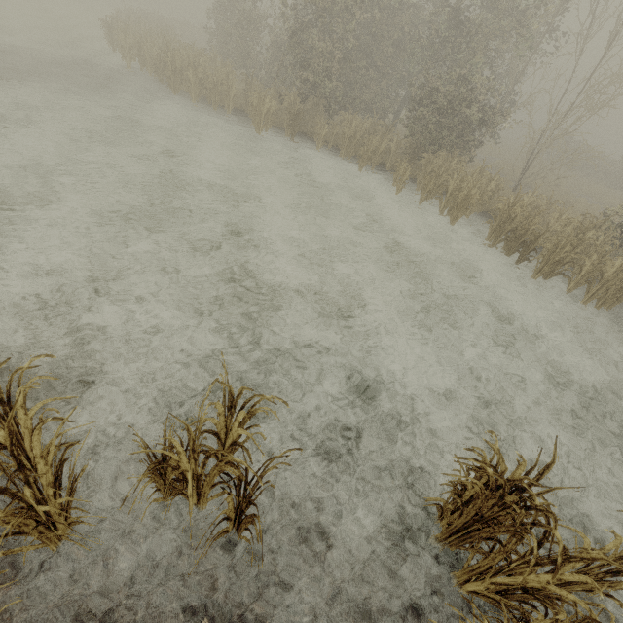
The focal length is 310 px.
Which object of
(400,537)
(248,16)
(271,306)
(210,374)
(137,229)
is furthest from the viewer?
(248,16)

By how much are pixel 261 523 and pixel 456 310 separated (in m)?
6.46

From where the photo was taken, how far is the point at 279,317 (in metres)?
6.03

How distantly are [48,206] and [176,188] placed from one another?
312cm

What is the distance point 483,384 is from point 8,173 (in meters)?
11.6

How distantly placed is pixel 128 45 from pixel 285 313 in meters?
20.9

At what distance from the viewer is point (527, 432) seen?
5402mm

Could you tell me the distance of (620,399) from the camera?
22.0ft

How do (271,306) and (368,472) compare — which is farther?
(271,306)

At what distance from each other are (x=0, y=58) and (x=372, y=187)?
16964mm

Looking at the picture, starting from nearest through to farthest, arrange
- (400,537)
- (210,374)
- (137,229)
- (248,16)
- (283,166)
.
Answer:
(400,537) < (210,374) < (137,229) < (283,166) < (248,16)

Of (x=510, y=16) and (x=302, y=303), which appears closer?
(x=302, y=303)

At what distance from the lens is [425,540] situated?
12.4 ft

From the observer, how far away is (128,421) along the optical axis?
394 cm

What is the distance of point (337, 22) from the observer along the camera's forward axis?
558 inches

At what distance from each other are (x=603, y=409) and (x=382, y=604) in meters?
6.17

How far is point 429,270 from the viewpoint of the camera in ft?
29.6

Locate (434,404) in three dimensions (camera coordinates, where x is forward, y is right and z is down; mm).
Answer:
(5367, 2122, 1602)

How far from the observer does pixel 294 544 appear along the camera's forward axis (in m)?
3.40

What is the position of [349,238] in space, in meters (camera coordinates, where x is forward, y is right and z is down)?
(9.29, 1.15, -2.16)

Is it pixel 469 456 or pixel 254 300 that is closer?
pixel 469 456

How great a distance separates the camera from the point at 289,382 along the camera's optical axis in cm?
498
